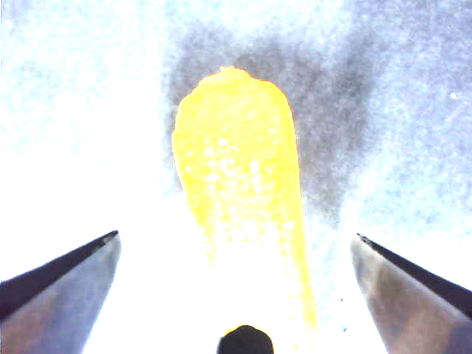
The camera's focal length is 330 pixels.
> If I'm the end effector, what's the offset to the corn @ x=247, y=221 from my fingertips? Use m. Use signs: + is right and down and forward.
(+0.002, -0.019, -0.019)
